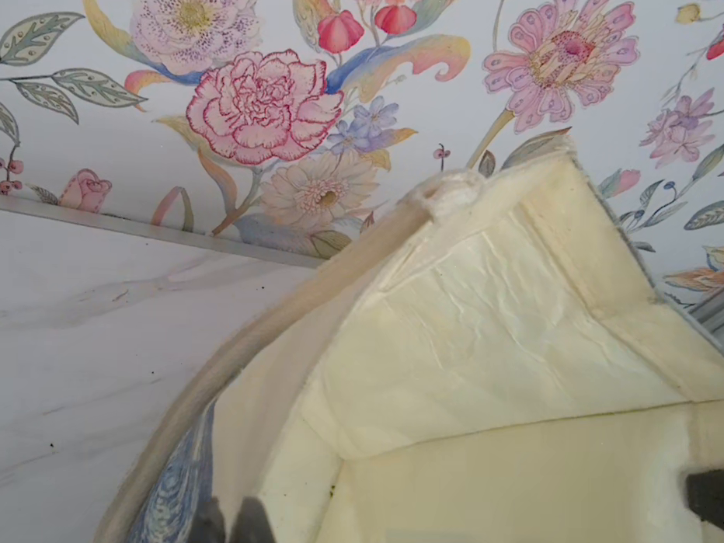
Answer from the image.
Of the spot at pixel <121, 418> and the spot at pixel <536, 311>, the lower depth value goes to the spot at pixel <536, 311>.
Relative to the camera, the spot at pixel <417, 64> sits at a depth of 53 centimetres.
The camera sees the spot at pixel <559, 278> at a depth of 25 centimetres.
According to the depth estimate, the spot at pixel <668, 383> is 27 centimetres from the camera.
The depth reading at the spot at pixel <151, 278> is 52 centimetres.
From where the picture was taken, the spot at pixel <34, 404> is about 39 centimetres away.
